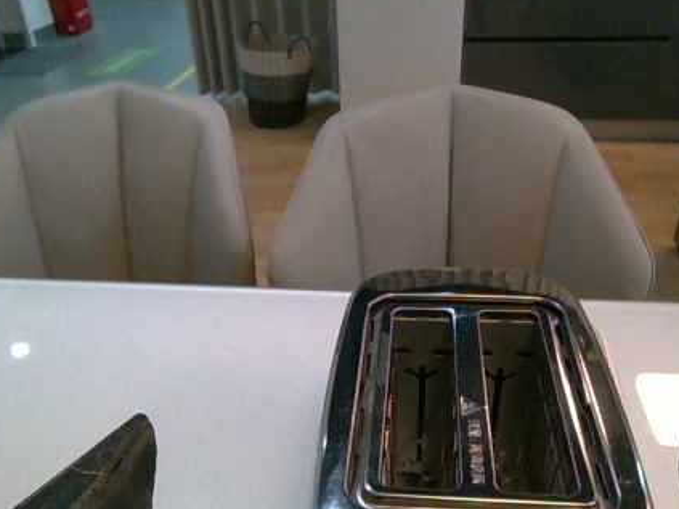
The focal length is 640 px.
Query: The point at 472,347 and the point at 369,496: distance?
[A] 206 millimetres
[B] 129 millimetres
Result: B
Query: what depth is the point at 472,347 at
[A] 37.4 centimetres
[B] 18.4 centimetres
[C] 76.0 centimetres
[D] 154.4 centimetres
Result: A
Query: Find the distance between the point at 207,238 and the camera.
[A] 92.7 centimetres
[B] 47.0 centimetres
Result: A
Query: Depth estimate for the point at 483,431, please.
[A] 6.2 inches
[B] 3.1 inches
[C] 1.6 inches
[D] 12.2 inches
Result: D
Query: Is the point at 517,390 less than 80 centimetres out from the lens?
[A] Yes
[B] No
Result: A
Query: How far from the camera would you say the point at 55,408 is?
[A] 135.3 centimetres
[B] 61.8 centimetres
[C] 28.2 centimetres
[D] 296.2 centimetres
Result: B
